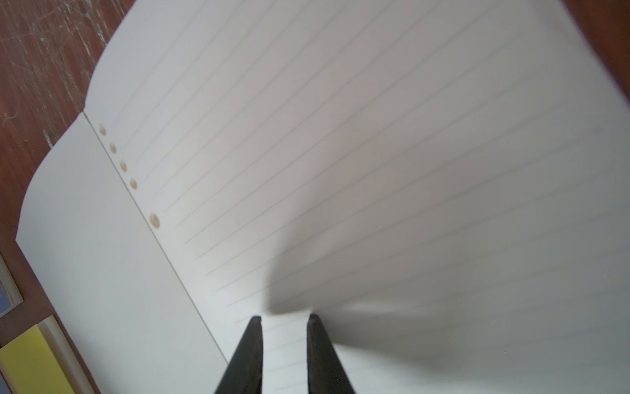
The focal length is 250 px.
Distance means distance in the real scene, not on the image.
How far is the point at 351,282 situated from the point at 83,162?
152 mm

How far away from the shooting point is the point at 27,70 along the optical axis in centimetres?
12.4

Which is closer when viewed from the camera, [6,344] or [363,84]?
[363,84]

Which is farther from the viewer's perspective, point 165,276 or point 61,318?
point 61,318

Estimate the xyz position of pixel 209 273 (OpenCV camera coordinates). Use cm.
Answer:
(-5.0, 3.4, 11.4)

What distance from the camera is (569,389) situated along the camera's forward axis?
0.083 meters

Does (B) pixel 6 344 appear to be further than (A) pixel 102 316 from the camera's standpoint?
Yes

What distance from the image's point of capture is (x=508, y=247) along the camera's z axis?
0.078 meters

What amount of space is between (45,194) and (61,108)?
2.37 inches

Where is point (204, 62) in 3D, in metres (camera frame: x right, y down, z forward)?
(-0.042, -0.048, 0.090)

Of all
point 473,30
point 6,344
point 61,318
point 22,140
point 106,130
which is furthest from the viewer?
point 6,344

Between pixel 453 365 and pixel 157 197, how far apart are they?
0.136m

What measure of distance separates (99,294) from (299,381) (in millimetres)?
135

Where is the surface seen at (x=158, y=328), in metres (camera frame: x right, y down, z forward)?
(-0.090, 0.070, 0.134)

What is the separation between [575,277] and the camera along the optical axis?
0.248 feet

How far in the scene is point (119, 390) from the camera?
0.536ft

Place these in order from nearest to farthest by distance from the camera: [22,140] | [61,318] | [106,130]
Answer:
[106,130], [22,140], [61,318]

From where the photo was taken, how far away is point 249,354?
0.242 feet

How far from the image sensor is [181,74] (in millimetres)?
94

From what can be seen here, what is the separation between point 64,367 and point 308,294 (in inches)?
9.00

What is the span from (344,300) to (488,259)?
0.158ft

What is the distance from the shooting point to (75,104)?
118 millimetres

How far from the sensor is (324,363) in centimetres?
7.2
